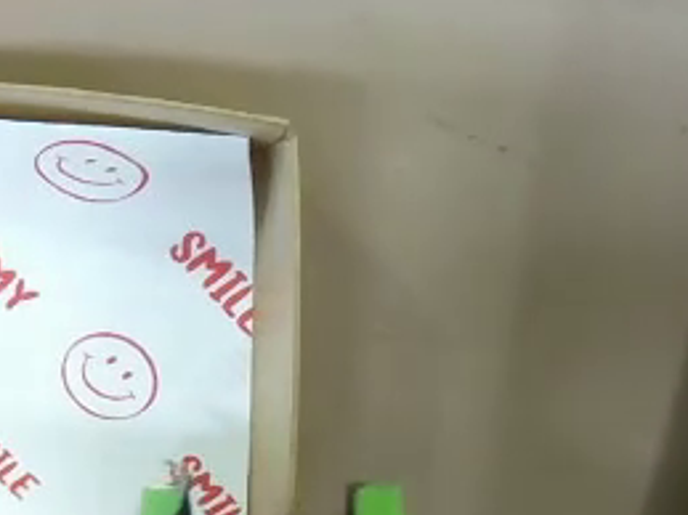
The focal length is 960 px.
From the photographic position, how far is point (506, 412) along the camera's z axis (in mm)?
169

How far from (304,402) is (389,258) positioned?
0.102ft

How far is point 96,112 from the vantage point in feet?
0.47

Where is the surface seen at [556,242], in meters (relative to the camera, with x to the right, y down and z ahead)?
(0.036, -0.003, 0.159)

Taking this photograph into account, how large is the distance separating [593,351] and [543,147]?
37 millimetres

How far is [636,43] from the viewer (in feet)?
0.48

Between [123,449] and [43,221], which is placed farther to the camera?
[123,449]

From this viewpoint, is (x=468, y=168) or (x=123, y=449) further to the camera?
(x=123, y=449)

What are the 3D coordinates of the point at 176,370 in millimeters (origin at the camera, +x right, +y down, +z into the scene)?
(-30, 20, 170)

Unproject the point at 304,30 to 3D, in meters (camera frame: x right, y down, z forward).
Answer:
(-0.006, -0.036, 0.151)

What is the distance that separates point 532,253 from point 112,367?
77 millimetres

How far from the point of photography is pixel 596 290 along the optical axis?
16.1 centimetres

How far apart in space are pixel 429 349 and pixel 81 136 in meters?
0.07

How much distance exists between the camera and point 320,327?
0.17m

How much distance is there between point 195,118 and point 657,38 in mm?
74

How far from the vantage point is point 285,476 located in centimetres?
17.2

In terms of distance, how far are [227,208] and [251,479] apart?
55 millimetres

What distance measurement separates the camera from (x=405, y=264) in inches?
6.37

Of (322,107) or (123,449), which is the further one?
(123,449)

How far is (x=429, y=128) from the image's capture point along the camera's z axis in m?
0.15

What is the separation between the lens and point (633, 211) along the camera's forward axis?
0.512 ft
